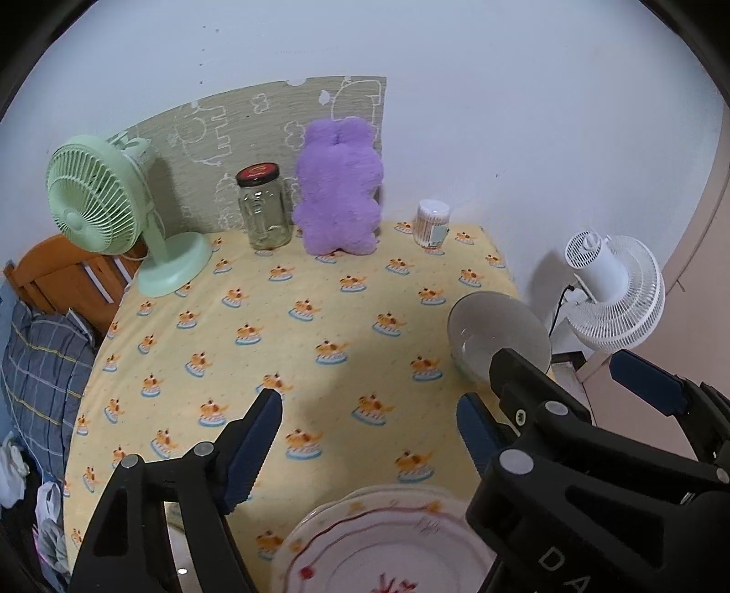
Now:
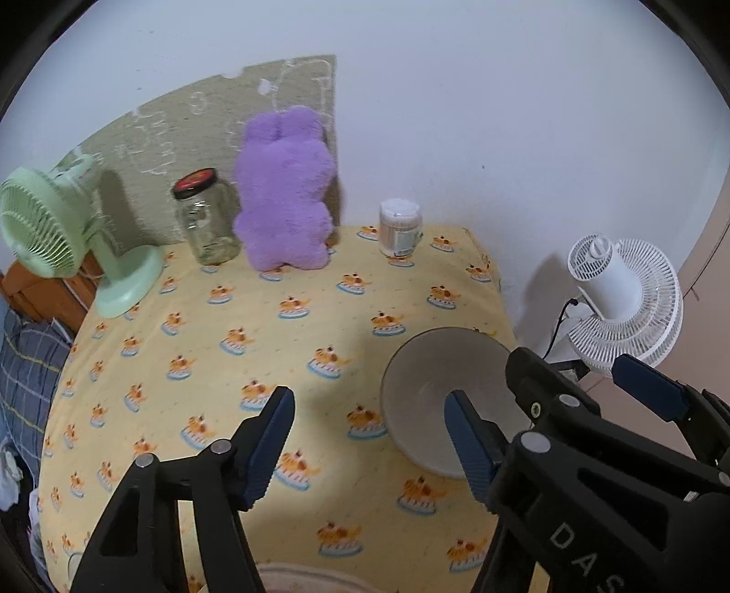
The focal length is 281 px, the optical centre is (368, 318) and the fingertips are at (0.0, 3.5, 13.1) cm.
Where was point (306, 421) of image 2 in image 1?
[376, 370]
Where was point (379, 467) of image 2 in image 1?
[440, 403]
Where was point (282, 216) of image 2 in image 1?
[345, 207]
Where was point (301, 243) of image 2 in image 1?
[358, 231]
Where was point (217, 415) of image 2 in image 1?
[292, 371]
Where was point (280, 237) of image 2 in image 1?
[342, 225]
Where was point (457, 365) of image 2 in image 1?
[494, 320]
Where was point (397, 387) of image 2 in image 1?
[446, 340]
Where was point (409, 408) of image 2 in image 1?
[458, 355]
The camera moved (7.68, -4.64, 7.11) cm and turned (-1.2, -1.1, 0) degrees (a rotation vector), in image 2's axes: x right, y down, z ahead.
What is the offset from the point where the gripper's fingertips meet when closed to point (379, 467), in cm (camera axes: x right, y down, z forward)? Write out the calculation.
Same point in image 1: (440, 403)
Lens distortion: too large to triangulate
Depth by eye ≈ 22.9 cm
Right of the camera ≈ 1.1 cm
Down from the camera ≈ 13.5 cm
From the fingertips = (right, down, depth) - fingertips = (1.1, 13.5, 22.9) - (0.0, 3.5, 13.1) = (1.1, 10.0, 9.8) cm
Is that point where the fingertips would close? no
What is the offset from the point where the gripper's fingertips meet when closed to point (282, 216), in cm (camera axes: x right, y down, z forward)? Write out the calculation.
Same point in image 1: (345, 207)
Lens distortion: too large to triangulate
Depth by eye ≈ 31.4 cm
Right of the camera ≈ -10.4 cm
Down from the camera ≈ -12.3 cm
From the fingertips = (right, down, depth) - fingertips = (-10.4, -12.3, 31.4) - (0.0, 3.5, 13.1) = (-10.4, -15.8, 18.3) cm
Is that point where the fingertips would close? no
